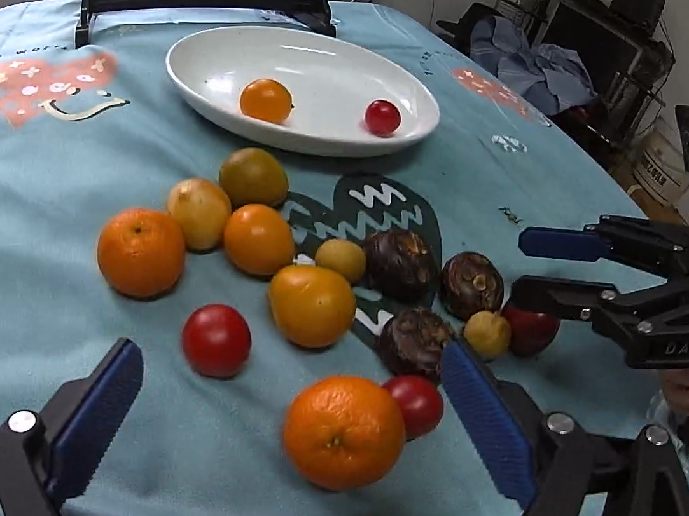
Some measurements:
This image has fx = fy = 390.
If I drag the big orange seen at (345, 433) straight away from the red tomato seen at (217, 335), which way does it move in the image, right or left?
Right.
Imagine showing someone this image flipped left-to-right; which object would they see farther right, the red tomato seen at (217, 335) or the big orange seen at (345, 433)?
The red tomato.
